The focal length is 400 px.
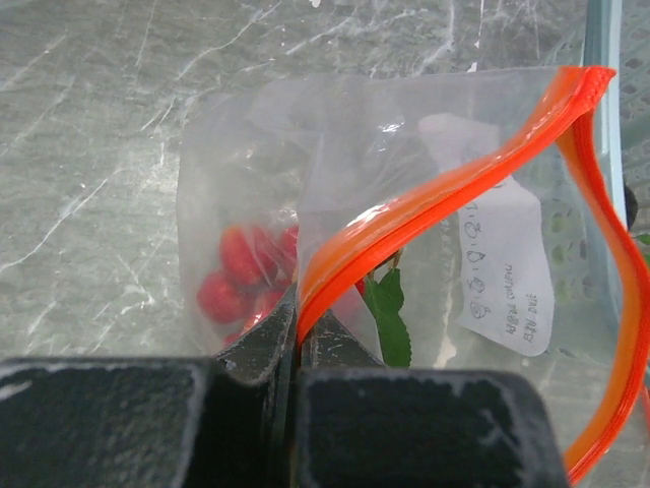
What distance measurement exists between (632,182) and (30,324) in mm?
537

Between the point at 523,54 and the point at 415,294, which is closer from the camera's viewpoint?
the point at 415,294

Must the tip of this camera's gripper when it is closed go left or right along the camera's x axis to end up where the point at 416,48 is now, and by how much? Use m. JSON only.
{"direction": "right", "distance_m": 0.094}

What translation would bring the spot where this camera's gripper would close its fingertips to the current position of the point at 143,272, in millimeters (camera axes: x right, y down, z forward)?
(-139, 1, 153)

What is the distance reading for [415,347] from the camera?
34.5 cm

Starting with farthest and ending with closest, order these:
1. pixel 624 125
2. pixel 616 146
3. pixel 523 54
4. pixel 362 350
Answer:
pixel 523 54 → pixel 624 125 → pixel 616 146 → pixel 362 350

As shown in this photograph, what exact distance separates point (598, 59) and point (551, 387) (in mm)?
276

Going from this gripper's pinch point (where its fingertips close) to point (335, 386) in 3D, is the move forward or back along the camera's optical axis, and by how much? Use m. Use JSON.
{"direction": "back", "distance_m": 0.110}

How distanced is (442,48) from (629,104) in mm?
185

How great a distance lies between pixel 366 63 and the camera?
1.274 feet

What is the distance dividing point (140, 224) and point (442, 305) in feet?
0.856

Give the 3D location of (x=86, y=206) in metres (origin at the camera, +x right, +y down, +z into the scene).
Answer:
(-0.182, -0.031, 0.302)

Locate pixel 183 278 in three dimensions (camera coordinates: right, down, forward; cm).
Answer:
(-10.9, 2.4, 30.8)

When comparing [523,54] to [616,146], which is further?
[523,54]

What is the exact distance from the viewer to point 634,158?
15.37 inches

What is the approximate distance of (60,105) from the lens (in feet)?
1.027

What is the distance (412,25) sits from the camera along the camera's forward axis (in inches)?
16.15

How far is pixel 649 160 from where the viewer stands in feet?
1.236

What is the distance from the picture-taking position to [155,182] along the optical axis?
318 mm

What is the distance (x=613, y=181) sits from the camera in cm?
20.5

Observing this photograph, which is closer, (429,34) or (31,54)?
(31,54)

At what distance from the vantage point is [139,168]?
12.49 inches

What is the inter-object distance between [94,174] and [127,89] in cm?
7.8

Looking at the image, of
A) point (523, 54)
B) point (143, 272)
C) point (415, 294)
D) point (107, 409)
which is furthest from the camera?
point (523, 54)

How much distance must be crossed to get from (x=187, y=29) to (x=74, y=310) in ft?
0.836

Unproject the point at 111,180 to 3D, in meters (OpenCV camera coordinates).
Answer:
(-0.167, -0.052, 0.310)

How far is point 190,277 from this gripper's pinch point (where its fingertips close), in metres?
0.193
